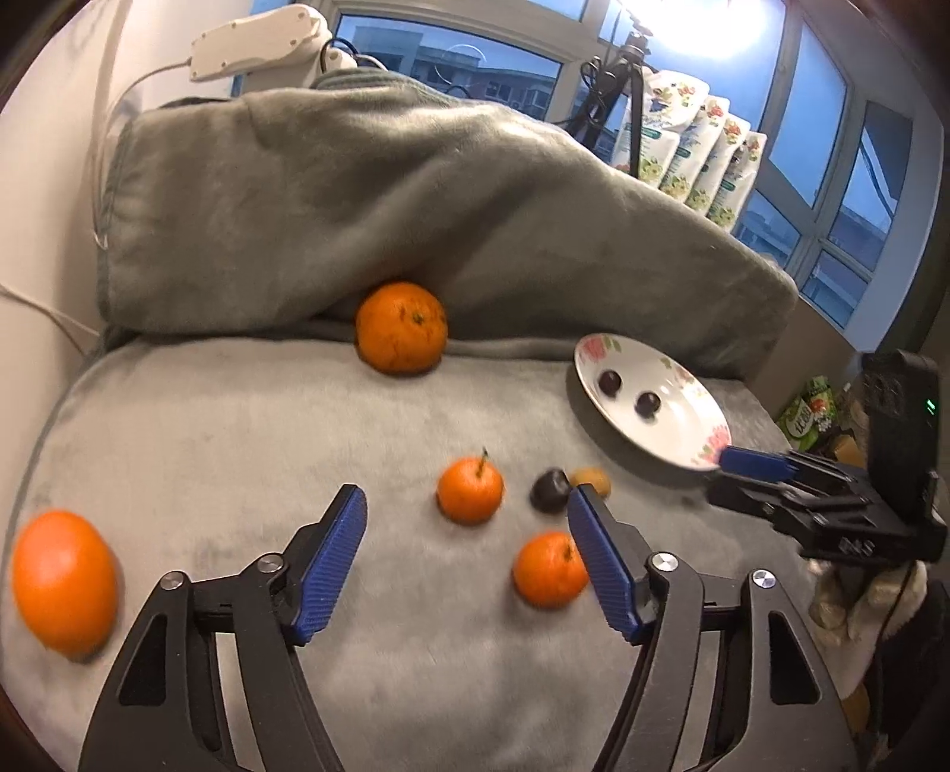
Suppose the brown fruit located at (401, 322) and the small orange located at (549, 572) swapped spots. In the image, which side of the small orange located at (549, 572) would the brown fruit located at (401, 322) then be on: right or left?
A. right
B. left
A
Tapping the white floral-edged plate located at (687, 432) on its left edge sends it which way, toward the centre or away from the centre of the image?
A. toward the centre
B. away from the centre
B
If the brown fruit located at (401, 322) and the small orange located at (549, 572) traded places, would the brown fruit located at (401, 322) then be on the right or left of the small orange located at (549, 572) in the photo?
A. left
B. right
B
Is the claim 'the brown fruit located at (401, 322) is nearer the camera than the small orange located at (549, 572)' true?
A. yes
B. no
B
